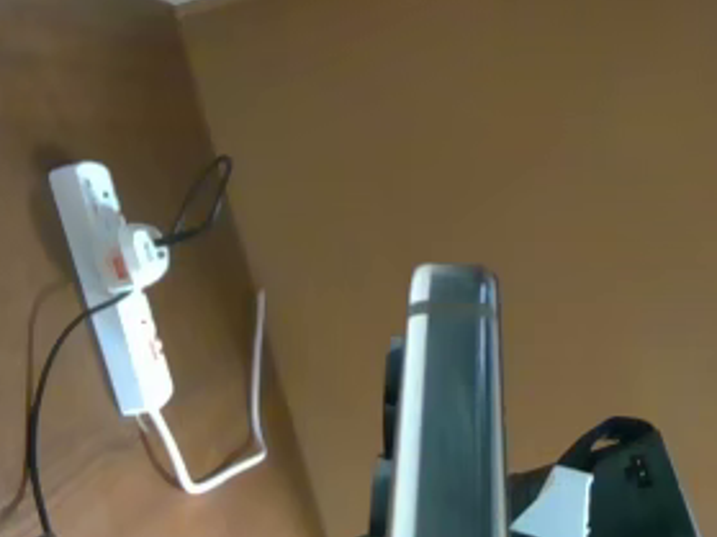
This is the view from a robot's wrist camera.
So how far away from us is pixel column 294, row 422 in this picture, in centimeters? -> 109.6cm
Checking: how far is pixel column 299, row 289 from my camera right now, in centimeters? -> 106.6cm
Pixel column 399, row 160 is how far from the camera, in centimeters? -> 101.5cm
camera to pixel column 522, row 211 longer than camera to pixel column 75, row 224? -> yes
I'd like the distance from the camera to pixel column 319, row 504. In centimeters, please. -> 110.8cm
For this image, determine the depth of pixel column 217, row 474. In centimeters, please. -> 83.9cm
